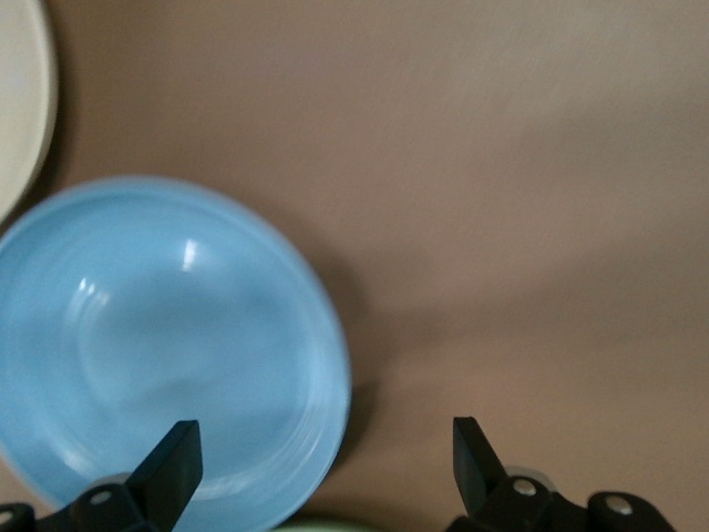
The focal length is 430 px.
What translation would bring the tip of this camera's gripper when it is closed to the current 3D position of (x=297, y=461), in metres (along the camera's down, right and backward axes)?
(0.044, -0.021, -0.065)

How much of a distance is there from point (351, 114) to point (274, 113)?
38mm

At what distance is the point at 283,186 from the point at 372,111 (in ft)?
0.19

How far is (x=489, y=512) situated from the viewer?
9.4cm

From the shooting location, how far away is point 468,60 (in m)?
0.20

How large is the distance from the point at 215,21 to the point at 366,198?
11.0 cm

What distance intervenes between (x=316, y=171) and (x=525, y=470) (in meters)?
0.20

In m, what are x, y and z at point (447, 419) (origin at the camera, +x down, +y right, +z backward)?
(0.083, 0.049, -0.233)

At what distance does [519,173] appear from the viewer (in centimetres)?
20.4

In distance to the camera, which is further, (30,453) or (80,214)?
(30,453)

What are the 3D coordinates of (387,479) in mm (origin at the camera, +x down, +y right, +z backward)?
(121, 17, -245)

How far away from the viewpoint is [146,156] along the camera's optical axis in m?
0.22

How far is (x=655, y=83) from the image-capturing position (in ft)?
0.62

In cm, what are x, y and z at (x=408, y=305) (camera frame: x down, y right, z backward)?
(1.9, 2.6, -22.2)

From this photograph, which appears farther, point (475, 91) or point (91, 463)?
point (91, 463)

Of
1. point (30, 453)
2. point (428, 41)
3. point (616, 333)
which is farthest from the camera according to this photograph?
point (30, 453)

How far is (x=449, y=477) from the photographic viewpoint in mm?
241

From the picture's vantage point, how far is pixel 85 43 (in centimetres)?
20.8

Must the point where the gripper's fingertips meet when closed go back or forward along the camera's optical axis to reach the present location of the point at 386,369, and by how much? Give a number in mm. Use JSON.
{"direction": "forward", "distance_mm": 67}

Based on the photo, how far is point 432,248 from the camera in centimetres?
21.5

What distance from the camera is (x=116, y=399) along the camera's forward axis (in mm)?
245

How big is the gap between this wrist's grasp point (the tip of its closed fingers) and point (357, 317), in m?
0.07

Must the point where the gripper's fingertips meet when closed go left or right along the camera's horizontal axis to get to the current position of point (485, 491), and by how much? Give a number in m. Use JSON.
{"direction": "right", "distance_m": 0.045}

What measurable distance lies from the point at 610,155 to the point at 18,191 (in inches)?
11.61

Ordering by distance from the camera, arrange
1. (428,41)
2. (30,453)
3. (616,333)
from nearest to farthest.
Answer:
(428,41), (616,333), (30,453)

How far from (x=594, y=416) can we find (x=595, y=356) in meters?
0.03

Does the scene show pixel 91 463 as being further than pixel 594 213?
Yes
